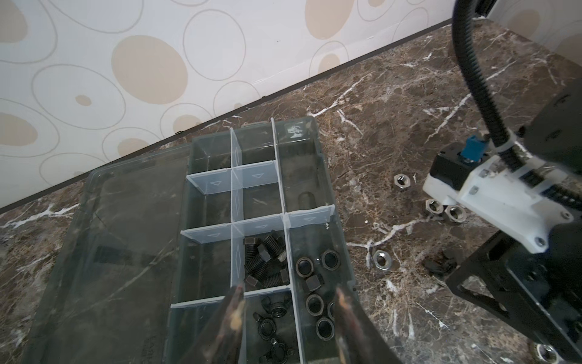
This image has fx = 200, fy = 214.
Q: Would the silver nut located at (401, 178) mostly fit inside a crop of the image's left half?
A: No.
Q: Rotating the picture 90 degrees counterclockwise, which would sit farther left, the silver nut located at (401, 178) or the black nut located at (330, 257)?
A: The silver nut.
